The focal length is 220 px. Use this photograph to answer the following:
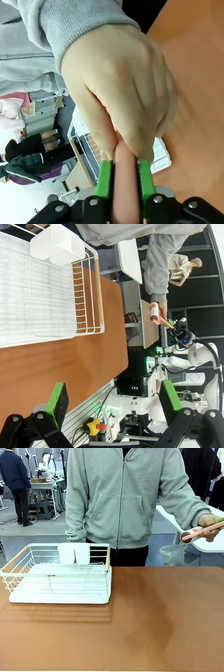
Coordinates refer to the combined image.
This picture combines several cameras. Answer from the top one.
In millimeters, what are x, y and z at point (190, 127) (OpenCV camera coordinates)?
(193, 37, 531)

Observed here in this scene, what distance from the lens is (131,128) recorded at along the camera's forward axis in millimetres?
213

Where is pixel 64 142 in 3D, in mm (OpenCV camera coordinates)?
(-1098, 685, 5090)

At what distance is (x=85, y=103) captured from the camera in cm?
24.0

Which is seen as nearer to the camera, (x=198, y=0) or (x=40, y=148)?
(x=198, y=0)

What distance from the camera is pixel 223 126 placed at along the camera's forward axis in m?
0.44

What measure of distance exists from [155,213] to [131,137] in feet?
0.37

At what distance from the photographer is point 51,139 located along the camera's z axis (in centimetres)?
519.7

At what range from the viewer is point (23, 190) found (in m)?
4.76

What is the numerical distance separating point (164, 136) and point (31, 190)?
16.324 ft

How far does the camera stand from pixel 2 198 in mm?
4481

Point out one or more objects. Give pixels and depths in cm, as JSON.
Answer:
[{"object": "pink handle", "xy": [126, 206], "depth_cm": 12.4}]

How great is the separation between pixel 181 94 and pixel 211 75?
0.11 meters

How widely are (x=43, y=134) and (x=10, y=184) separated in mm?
1439

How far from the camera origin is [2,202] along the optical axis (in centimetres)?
442.1

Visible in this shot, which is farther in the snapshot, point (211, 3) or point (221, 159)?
point (221, 159)

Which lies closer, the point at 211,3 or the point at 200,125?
the point at 211,3

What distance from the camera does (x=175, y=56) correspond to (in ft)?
1.67
